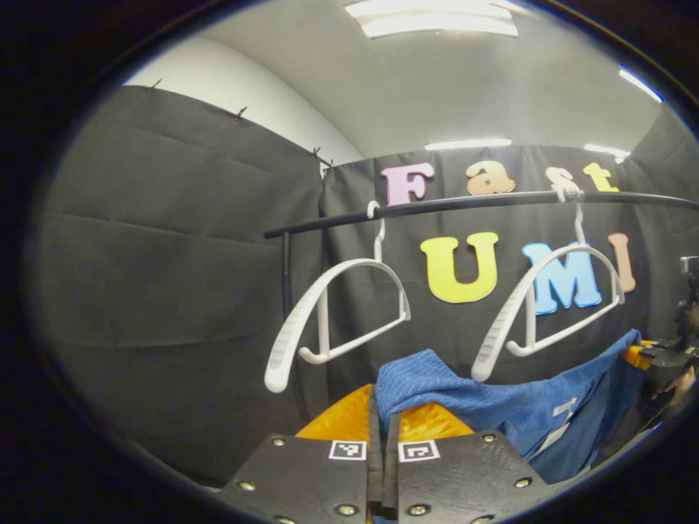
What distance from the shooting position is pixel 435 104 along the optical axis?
1827 mm

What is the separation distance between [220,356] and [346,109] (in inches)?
103.11

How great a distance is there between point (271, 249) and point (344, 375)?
0.69 m

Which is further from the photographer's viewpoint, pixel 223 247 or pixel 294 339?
pixel 223 247

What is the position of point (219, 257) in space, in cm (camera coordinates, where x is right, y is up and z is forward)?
(-46.8, 1.8, 74.4)

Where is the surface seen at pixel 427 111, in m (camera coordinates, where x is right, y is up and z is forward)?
(0.797, 1.915, 1.977)

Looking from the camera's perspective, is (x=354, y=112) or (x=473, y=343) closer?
(x=473, y=343)

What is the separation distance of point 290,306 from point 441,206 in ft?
1.00

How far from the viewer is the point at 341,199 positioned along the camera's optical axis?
1.21m

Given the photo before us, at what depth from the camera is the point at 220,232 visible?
0.76 m

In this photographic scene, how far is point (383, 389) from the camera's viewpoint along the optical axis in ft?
0.38

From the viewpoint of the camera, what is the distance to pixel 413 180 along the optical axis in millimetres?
1072

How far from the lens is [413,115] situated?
6.766ft

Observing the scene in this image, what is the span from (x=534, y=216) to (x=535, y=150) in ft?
1.51

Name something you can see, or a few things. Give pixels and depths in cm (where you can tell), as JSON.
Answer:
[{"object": "black rail", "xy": [479, 204], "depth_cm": 25.4}, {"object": "blue garment", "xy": [494, 407]}]

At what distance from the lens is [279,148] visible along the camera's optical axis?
106.5cm

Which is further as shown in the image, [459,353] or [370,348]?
[370,348]

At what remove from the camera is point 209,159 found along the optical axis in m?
0.72
